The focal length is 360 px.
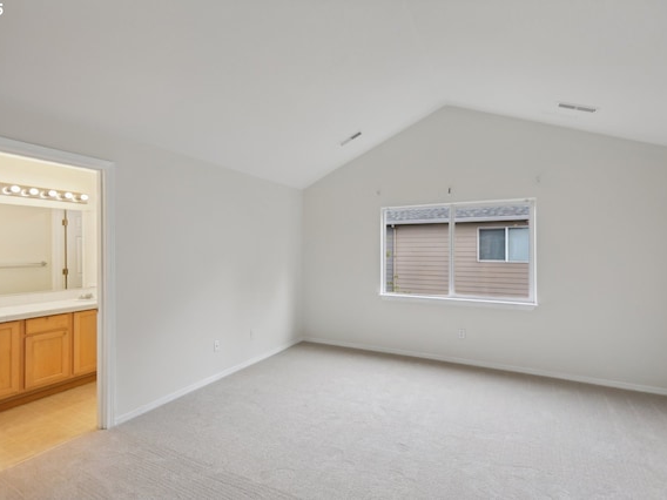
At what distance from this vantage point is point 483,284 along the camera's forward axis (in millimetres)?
4496

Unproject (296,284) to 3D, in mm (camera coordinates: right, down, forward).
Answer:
(-561, 519, 5320)

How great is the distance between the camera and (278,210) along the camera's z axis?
4916mm

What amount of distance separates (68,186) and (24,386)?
2.22 meters

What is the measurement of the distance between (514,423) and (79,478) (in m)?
3.19

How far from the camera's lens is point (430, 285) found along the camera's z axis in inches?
189

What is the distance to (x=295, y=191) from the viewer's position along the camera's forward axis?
5.30 metres

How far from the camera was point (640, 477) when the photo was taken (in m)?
2.29

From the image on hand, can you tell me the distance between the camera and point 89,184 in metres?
4.31

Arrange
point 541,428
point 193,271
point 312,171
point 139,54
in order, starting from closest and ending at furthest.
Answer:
point 139,54
point 541,428
point 193,271
point 312,171

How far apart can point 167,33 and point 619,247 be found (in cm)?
445

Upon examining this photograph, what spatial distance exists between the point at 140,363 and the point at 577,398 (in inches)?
160

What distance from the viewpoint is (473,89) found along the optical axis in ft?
12.1

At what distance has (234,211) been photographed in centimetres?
410

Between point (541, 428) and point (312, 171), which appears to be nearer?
point (541, 428)

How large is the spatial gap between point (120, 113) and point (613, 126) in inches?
171

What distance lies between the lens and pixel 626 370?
3.74 meters

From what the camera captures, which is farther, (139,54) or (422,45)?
(422,45)

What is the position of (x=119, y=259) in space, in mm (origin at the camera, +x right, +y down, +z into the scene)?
(-1752, 81, 2861)

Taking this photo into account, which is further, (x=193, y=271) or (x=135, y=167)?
(x=193, y=271)

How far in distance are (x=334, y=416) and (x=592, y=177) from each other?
3.59m

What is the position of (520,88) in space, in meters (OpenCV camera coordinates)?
(1.69, -1.46, 3.27)

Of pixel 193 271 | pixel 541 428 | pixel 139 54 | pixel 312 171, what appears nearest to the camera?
pixel 139 54
